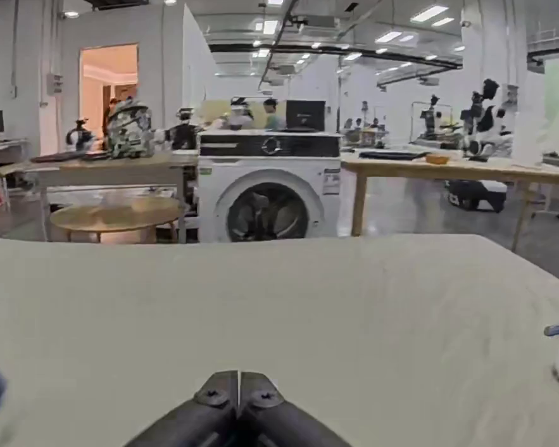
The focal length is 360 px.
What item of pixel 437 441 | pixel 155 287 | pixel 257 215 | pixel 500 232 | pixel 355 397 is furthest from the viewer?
pixel 500 232

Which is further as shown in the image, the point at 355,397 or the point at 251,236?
the point at 251,236

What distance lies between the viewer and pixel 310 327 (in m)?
0.585

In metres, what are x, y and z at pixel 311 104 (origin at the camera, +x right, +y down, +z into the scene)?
(0.764, -2.667, 7.847)

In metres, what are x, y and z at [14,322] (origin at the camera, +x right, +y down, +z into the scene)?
(-0.460, 0.180, 0.502)

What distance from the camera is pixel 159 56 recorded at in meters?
5.661

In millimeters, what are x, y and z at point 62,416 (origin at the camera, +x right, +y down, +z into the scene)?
(-255, 237, 340)

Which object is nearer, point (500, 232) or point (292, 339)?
point (292, 339)

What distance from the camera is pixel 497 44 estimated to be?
17.559ft

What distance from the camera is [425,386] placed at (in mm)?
435

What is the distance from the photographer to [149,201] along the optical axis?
2.001 metres

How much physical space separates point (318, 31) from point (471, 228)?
6378 mm

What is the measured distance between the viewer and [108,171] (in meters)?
1.460

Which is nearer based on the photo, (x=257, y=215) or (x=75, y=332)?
(x=75, y=332)

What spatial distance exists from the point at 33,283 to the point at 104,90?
656.3 centimetres

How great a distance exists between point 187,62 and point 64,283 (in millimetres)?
6310

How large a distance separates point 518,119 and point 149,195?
2.283m

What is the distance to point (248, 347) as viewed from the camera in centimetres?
52.3

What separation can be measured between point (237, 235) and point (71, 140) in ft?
8.700

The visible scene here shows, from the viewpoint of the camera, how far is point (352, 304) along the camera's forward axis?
2.153 feet

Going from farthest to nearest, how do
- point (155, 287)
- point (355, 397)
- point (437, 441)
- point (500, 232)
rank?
point (500, 232) → point (155, 287) → point (355, 397) → point (437, 441)

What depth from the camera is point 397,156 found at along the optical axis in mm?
1682

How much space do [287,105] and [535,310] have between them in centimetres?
777.7
